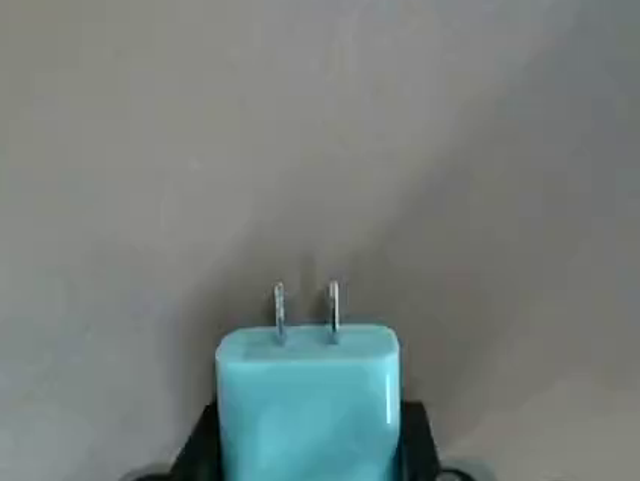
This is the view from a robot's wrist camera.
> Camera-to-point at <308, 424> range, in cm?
About 13 cm.
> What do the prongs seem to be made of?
They seem to be made of shiny metal.
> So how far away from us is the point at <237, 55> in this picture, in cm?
About 15 cm.
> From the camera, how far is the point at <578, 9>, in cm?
About 14 cm.
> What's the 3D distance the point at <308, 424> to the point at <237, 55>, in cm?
About 9 cm.
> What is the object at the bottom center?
It is a plug-in power adapter.
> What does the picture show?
A light blue plug-in charger with two metal prongs pointing up is held by a black gripper in front of a plain grayish surface.
